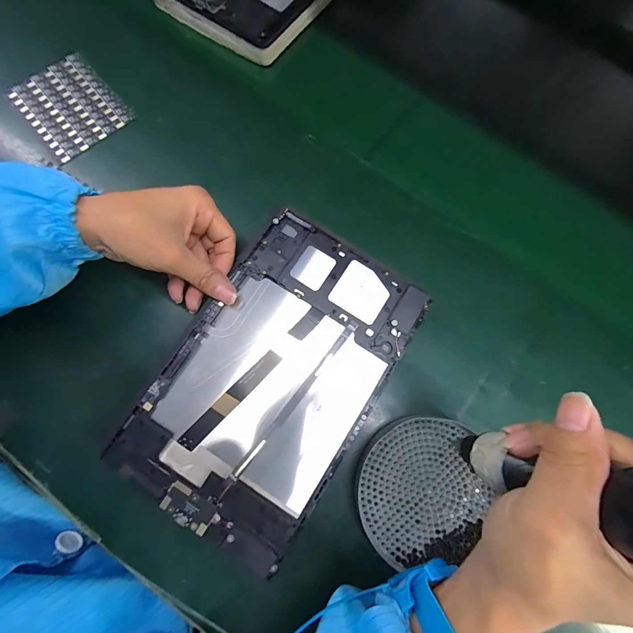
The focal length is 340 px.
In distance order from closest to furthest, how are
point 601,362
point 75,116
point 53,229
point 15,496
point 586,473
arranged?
point 586,473
point 53,229
point 15,496
point 601,362
point 75,116

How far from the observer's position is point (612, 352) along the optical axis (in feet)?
0.923

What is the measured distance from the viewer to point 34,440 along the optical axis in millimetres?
267

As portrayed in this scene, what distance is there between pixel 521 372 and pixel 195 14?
46.2cm

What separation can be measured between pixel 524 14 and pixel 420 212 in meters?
0.780

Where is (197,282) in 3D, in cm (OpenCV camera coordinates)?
(-8.9, -2.6, 25.2)

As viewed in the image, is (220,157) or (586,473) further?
(220,157)

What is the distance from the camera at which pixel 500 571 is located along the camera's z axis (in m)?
0.157

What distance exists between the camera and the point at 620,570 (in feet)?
0.431

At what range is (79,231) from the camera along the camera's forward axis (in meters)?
0.225

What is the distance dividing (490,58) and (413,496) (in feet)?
3.266

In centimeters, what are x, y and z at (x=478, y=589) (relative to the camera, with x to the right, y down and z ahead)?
(8.1, 13.7, 16.9)

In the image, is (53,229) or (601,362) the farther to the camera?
(601,362)

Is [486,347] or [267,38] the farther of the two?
[267,38]

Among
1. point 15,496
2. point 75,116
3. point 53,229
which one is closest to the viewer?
point 53,229

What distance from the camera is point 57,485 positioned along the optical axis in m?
0.257

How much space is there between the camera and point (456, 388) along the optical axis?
0.943 feet

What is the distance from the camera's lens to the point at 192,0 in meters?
0.328

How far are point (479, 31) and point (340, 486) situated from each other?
3.246 ft

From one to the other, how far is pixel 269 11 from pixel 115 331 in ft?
1.106

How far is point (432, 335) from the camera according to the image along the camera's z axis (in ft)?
0.973

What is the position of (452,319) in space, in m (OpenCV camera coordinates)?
(0.121, 0.003, 0.298)

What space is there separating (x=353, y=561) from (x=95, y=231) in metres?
0.304
